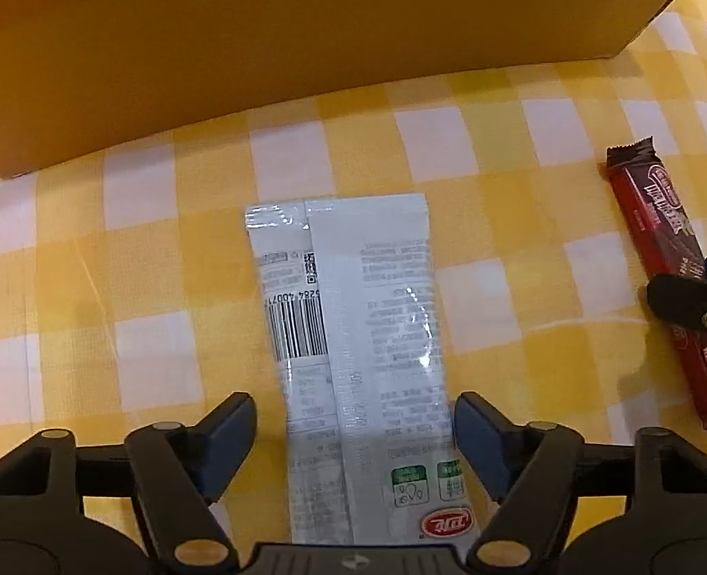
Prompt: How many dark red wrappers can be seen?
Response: One

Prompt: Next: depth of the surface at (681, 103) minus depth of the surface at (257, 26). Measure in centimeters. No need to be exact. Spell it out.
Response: eight centimetres

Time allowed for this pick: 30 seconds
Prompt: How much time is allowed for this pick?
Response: The pick is allowed 30 seconds.

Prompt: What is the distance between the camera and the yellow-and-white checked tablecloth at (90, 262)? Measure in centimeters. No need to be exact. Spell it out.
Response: seventeen centimetres

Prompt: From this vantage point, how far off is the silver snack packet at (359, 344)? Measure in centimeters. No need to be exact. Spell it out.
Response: seventeen centimetres

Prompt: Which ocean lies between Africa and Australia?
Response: The Indian Ocean lies between Africa and Australia.

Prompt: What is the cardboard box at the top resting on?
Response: A checked cloth

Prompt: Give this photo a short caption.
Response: Gripper reaching for a shiny packet

